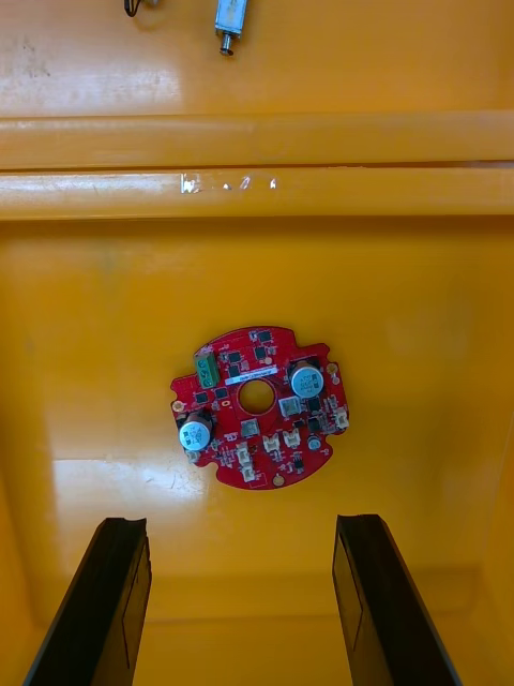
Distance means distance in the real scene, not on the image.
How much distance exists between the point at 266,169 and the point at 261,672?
298 mm

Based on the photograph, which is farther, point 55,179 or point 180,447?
point 180,447

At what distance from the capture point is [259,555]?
0.27 meters

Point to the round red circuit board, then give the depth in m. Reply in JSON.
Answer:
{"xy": [258, 404], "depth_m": 0.229}

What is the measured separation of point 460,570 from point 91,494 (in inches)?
9.64

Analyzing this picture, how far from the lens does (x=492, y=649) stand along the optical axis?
268 millimetres

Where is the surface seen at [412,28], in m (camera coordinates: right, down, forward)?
(0.072, -0.131, 0.179)

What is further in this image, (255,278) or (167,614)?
(167,614)

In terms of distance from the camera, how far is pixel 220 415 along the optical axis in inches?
8.91

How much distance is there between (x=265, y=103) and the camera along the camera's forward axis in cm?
18.7

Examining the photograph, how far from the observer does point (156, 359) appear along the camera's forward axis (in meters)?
0.23

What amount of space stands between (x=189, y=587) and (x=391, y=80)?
313 millimetres

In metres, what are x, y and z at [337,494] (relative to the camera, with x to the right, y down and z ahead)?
(0.055, 0.098, 0.254)

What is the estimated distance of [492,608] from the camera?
27.2 cm

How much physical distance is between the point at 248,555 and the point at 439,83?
11.05 inches

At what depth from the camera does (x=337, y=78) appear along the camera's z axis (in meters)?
0.18

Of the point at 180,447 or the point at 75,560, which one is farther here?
the point at 75,560

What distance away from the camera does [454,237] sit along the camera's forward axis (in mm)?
206
